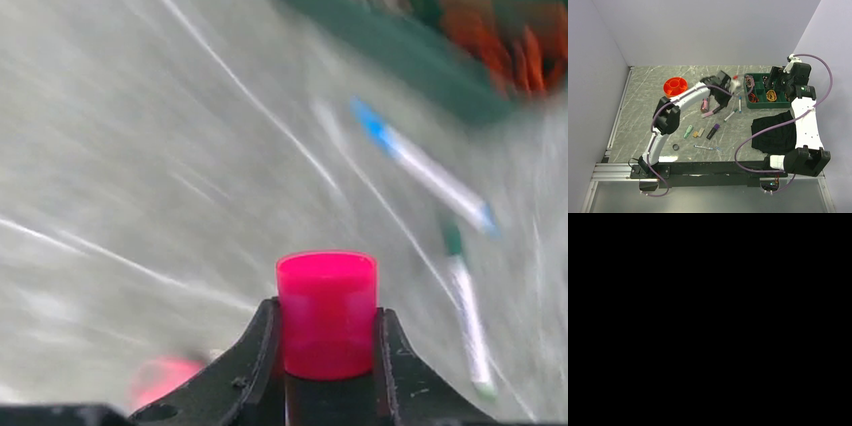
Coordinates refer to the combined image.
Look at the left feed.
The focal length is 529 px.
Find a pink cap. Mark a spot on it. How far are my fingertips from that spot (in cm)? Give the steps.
Where the fingertips would meet: pixel (338, 318), depth ≈ 14.9 cm
Pink cap: pixel (327, 313), depth ≈ 13.1 cm
Forward = object depth − fingertip depth = 13.1 − 14.9 = -1.8 cm
Right of the fingertips ≈ -0.2 cm
Down from the fingertips ≈ -0.3 cm
Straight-line distance = √(forward² + right² + down²) = √((-1.8)² + (-0.2)² + (-0.3)²) = 1.8 cm
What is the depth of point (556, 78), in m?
0.34
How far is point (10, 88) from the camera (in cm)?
35.7
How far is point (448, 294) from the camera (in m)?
0.38
